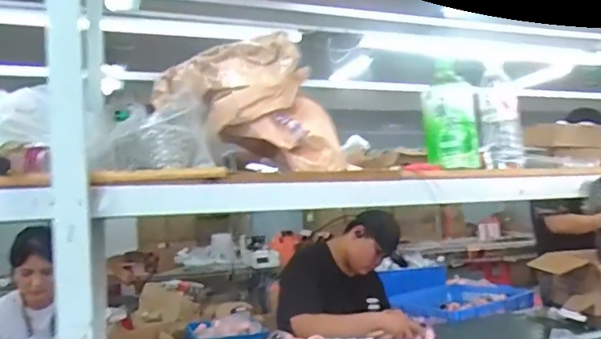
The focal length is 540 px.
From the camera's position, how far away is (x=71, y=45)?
2.133 feet

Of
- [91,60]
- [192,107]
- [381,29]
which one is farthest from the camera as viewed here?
[381,29]

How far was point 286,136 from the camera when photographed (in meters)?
0.915

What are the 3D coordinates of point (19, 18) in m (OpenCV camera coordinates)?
(-0.701, -0.376, 1.335)

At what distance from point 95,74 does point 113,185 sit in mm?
546

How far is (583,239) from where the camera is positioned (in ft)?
7.532

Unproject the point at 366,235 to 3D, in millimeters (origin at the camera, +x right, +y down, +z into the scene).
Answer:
(246, 249, 2008)

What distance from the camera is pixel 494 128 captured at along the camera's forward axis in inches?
38.88

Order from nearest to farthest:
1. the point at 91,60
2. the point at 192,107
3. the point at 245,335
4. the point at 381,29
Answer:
the point at 192,107 < the point at 91,60 < the point at 381,29 < the point at 245,335

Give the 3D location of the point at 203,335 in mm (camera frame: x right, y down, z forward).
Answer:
(-503, 864, 2788)

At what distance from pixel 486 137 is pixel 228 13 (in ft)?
3.075

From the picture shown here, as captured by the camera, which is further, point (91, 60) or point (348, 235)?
point (348, 235)

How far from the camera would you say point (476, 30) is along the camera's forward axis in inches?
78.87

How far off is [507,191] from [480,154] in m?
0.081

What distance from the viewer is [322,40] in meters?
1.690

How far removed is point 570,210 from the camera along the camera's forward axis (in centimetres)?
222.8

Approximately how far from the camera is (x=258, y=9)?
1.676 metres

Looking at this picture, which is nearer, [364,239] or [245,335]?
[364,239]

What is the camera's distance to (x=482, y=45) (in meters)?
2.025

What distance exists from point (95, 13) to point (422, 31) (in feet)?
3.904

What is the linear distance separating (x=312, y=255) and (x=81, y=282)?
1406mm

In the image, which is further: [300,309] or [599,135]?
[300,309]

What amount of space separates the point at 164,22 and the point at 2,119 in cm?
68.1
